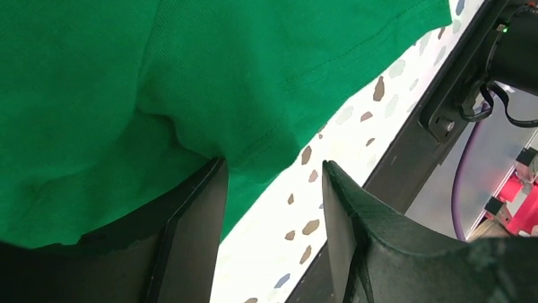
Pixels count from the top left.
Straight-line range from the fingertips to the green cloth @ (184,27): 0.069 meters.
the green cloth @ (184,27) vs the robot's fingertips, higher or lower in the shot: Higher.
